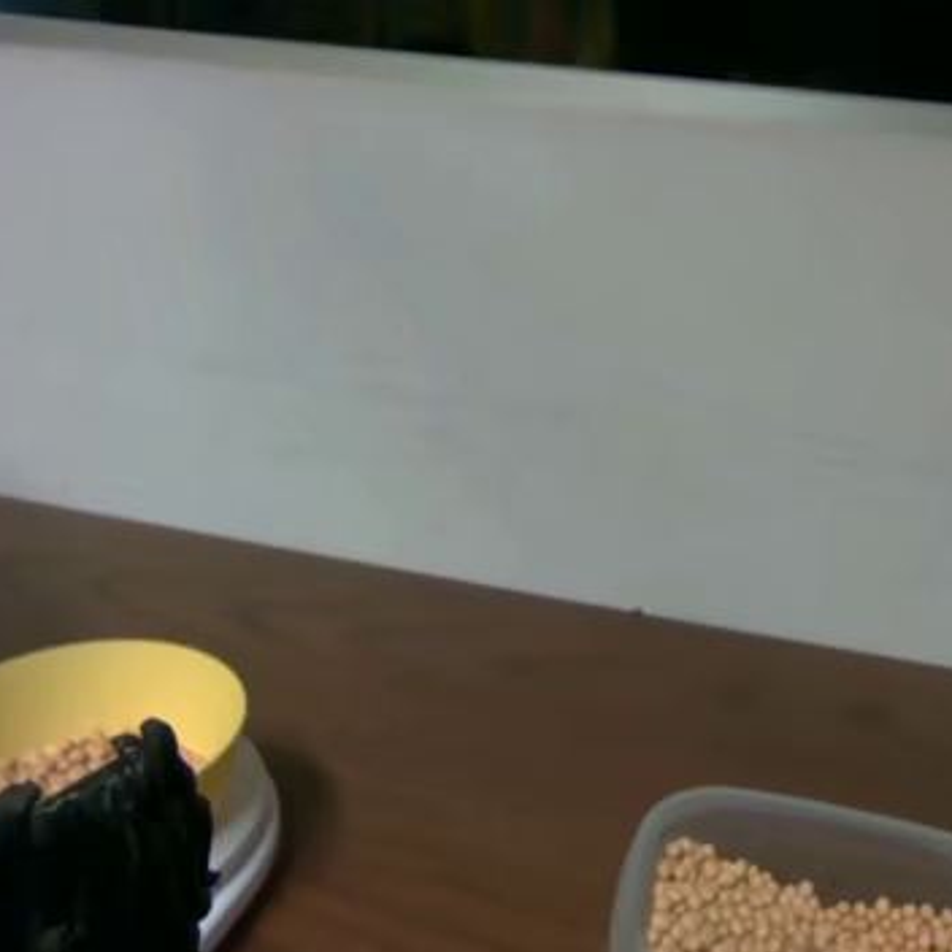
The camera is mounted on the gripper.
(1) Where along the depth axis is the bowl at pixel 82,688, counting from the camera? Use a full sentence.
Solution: Along the camera's viewing axis, the bowl at pixel 82,688 is 0.38 m out.
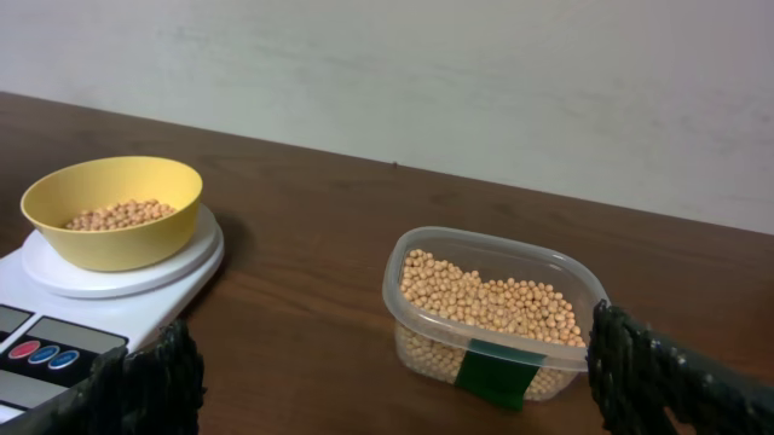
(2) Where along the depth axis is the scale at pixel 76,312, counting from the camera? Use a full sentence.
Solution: Along the camera's viewing axis, the scale is 0.27 m out.
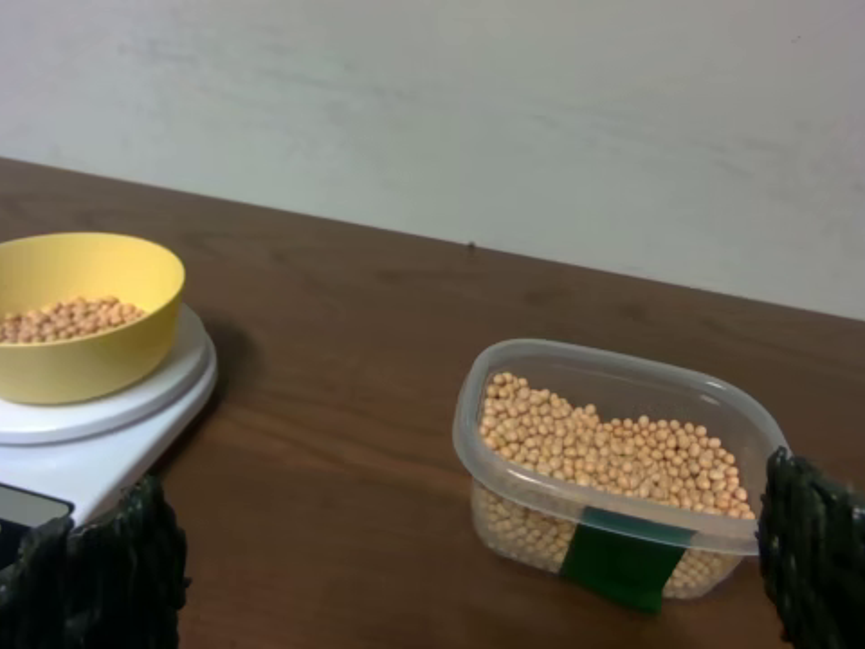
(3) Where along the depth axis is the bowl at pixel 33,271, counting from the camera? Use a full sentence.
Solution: Along the camera's viewing axis, the bowl at pixel 33,271 is 0.34 m out.
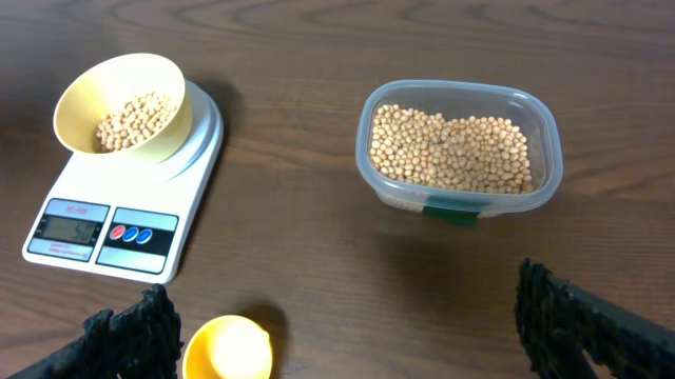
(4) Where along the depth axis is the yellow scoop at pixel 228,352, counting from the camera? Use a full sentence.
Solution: Along the camera's viewing axis, the yellow scoop at pixel 228,352 is 0.27 m out.
